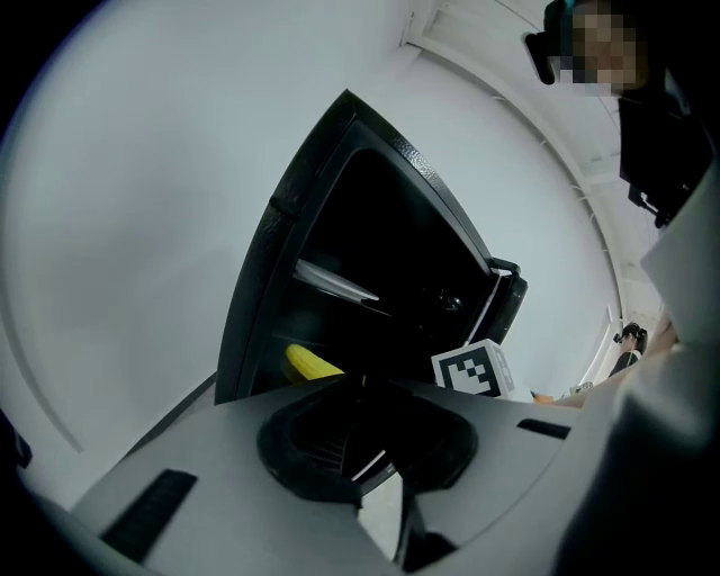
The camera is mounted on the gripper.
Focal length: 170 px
more distant: pixel (224,185) or pixel (311,192): pixel (224,185)
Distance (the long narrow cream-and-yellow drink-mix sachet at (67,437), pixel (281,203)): not in the image
depth reading for the corn: 33.2 centimetres
camera depth of pixel (233,325): 10.7 centimetres
